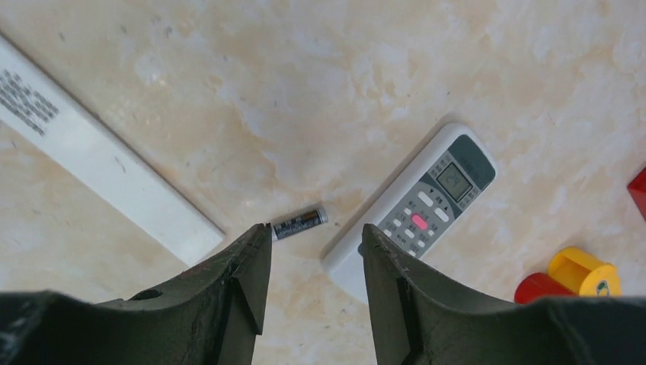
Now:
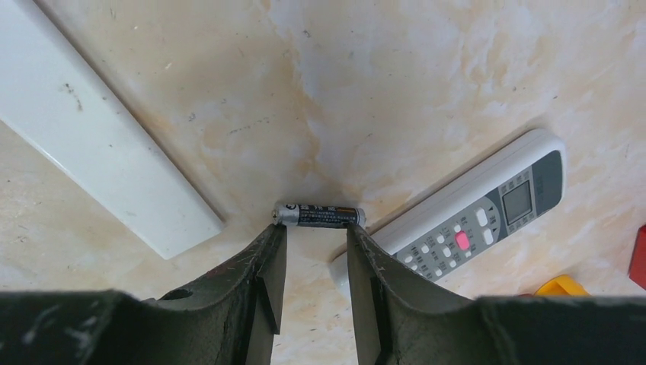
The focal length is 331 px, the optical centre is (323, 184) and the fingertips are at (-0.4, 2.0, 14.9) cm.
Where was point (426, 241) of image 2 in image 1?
[387, 226]
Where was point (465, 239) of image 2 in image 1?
[420, 220]
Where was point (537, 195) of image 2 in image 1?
[469, 172]
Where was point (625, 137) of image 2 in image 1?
[540, 107]
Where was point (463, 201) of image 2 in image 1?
[405, 189]
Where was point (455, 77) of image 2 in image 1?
[356, 99]
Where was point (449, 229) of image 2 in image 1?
[402, 213]
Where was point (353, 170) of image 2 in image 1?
[307, 180]
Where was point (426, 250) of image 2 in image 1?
[389, 233]
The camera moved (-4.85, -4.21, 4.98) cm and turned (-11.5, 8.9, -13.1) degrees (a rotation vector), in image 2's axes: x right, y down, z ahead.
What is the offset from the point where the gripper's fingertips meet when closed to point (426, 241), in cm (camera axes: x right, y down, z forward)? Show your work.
In image 1: (387, 226)
Lens distortion: small
Corrected for the turn = (387, 226) rotated by (11.5, -8.9, 13.1) degrees = (331, 167)
Disparity in x = 331 - 426 = -95 px
Pixels from centre = 331 - 323 = 8 px
Depth = (focal length · move right - pixels from centre · move ahead) / disparity = (331 · (-4.85) - 8 · 4.98) / (-95) = (-1605.35 - 39.84) / (-95) = -1645.19 / (-95) = 17.3 cm
Right of the camera = (x - centre x) · depth / focal length = (426 - 323) · 17.3 / 331 = 5.4 cm
Down from the camera = (y - centre y) · depth / focal length = (241 - 184) · 17.3 / 331 = 3.0 cm
Offset = (right, down, depth) - fingertips = (5.4, 3.0, 17.3) - (-0.4, 2.0, 14.9) = (5.8, 1.0, 2.4) cm
Is that point where the fingertips would close? no
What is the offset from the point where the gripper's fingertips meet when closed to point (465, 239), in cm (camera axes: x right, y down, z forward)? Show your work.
In image 1: (420, 220)
Lens distortion: small
Corrected for the turn = (420, 220) rotated by (11.5, -8.9, 13.1) degrees = (363, 168)
Disparity in x = 363 - 465 = -102 px
Pixels from centre = 363 - 323 = 40 px
Depth = (focal length · move right - pixels from centre · move ahead) / disparity = (331 · (-4.85) - 40 · 4.98) / (-102) = (-1605.35 - 199.2) / (-102) = -1804.55 / (-102) = 17.7 cm
Right of the camera = (x - centre x) · depth / focal length = (465 - 323) · 17.7 / 331 = 7.6 cm
Down from the camera = (y - centre y) · depth / focal length = (239 - 184) · 17.7 / 331 = 2.9 cm
Offset = (right, down, depth) - fingertips = (7.6, 2.9, 17.7) - (-0.4, 2.0, 14.9) = (8.0, 0.9, 2.8) cm
Is that point where the fingertips would close? no
